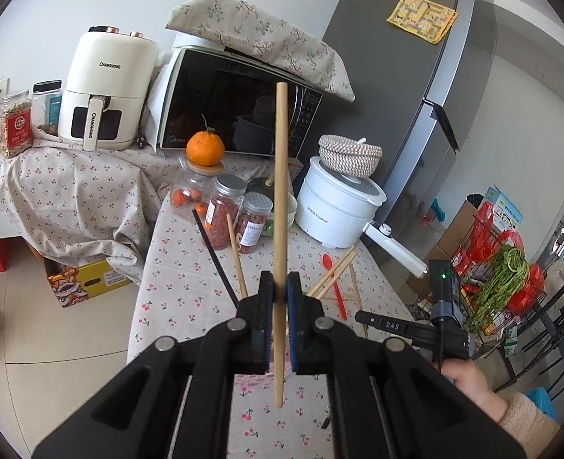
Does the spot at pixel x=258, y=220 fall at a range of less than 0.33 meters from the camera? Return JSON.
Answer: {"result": false}
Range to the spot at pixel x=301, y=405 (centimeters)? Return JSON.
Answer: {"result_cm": 25.9}
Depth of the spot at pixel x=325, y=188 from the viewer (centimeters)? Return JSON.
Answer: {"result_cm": 54.2}
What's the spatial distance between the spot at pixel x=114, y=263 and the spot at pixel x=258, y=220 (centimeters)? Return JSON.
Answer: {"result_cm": 43.0}
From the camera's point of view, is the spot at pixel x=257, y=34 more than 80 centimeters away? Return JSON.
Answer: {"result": false}
